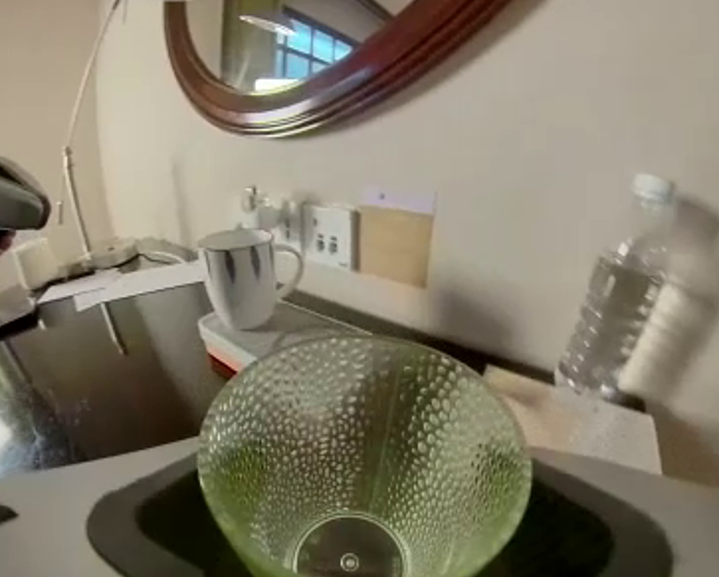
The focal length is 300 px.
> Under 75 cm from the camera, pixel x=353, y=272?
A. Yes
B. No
A
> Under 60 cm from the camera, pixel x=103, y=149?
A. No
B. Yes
A
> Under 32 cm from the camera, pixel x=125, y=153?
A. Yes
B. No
B
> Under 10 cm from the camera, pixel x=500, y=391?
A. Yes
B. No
B
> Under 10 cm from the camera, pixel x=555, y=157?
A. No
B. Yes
A
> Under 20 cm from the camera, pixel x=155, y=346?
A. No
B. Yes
A
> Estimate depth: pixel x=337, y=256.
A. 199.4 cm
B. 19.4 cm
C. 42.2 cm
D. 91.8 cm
C
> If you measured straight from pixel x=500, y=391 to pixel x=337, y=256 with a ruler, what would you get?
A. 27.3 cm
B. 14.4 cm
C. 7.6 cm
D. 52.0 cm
A
